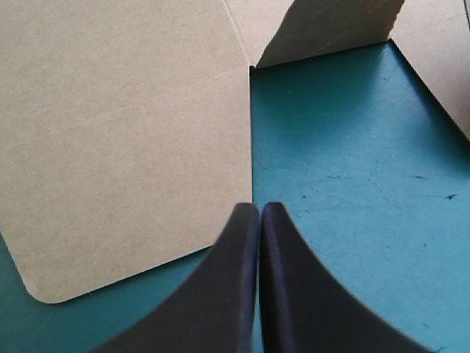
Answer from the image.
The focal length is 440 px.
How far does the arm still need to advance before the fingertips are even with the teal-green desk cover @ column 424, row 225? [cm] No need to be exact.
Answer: 10 centimetres.
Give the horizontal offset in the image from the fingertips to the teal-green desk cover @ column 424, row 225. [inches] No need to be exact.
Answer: 4 inches to the right.
